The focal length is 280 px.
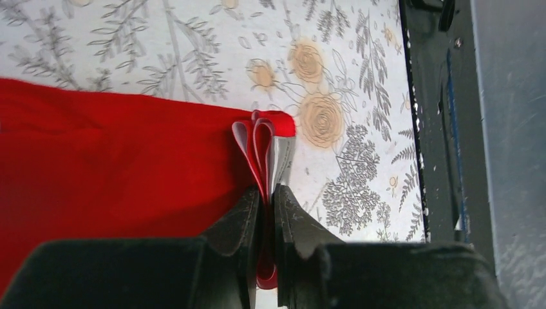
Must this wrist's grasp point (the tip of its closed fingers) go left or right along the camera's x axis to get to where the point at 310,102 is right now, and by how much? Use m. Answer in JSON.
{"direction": "right", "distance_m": 0.028}

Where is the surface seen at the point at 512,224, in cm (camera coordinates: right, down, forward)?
(30.4, 8.6, 35.0)

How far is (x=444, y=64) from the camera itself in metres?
0.280

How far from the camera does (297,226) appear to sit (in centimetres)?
8.7

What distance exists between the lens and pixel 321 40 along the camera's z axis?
20.3 cm

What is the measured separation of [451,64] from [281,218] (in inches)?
11.36

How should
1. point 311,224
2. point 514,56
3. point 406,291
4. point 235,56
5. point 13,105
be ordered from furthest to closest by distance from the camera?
point 514,56
point 235,56
point 13,105
point 311,224
point 406,291

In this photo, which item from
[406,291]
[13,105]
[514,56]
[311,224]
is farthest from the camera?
[514,56]

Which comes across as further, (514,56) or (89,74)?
(514,56)

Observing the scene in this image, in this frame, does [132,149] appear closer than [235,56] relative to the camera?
Yes

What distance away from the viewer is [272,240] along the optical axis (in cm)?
12.7

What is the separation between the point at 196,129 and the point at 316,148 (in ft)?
0.293

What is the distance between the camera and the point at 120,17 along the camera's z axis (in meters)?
0.138

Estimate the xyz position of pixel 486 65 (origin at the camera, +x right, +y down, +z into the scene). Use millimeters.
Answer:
(250, -108, 323)

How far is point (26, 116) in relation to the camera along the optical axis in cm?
11.3

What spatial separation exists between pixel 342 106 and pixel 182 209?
0.139 metres

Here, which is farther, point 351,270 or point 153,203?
point 153,203

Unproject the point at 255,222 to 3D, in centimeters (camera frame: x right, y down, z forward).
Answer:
(-0.6, 2.2, 9.4)

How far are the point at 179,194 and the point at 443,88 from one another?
27.6 centimetres

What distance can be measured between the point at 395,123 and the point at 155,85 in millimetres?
196

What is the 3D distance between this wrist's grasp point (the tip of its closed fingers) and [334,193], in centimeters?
7.3

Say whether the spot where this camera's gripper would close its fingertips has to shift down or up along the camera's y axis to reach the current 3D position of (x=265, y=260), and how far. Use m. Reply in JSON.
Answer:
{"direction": "down", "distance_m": 0.026}

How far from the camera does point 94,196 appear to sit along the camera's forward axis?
0.122 metres

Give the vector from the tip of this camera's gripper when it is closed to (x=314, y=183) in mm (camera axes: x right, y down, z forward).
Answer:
(31, 0, 47)

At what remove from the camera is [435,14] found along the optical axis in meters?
0.273

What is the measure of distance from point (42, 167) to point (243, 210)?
0.287ft

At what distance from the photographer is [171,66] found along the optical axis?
0.490 ft
